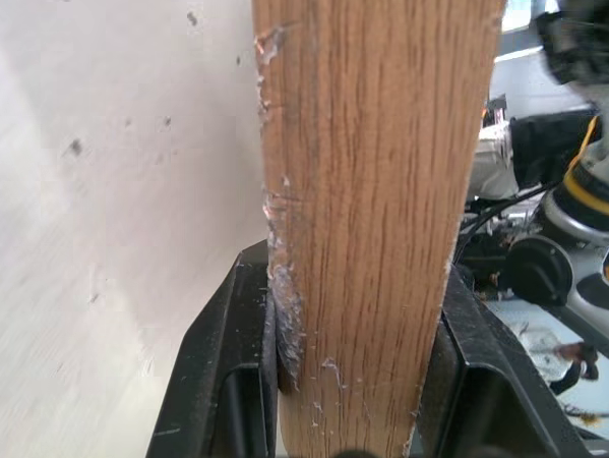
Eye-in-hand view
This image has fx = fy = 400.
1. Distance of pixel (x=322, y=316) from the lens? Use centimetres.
6.2 centimetres.
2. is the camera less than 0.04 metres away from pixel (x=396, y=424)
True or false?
False.
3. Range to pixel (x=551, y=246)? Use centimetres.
35.0 centimetres.
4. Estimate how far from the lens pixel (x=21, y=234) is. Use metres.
0.108 metres.
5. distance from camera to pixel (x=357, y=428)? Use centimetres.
7.5 centimetres.
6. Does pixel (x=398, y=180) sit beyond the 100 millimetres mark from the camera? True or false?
False.
